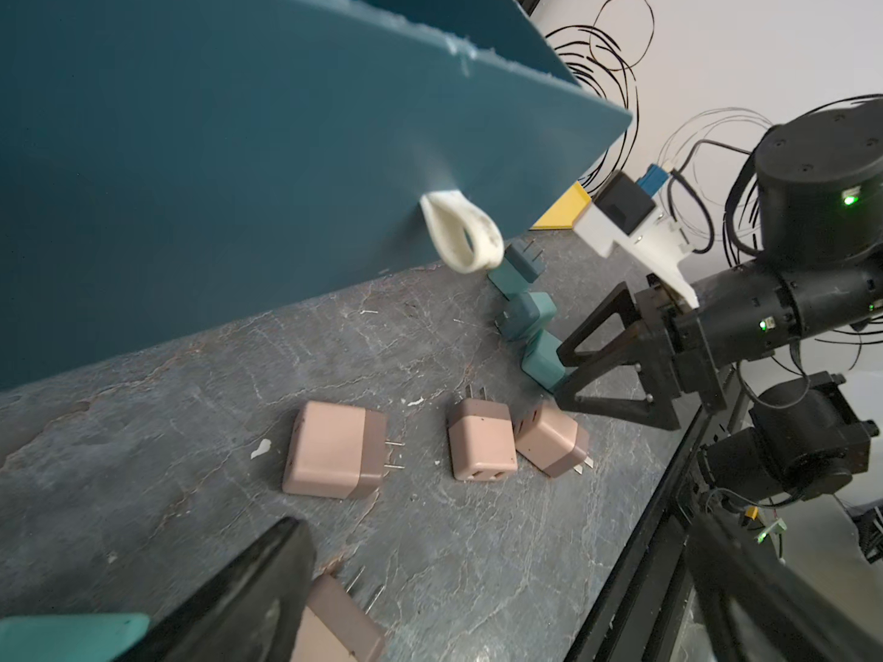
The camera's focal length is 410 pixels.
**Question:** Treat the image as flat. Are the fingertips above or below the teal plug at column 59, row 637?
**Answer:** Above

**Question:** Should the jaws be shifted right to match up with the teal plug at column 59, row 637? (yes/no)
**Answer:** No

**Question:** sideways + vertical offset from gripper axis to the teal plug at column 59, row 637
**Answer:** 13.9 cm left / 5.8 cm down

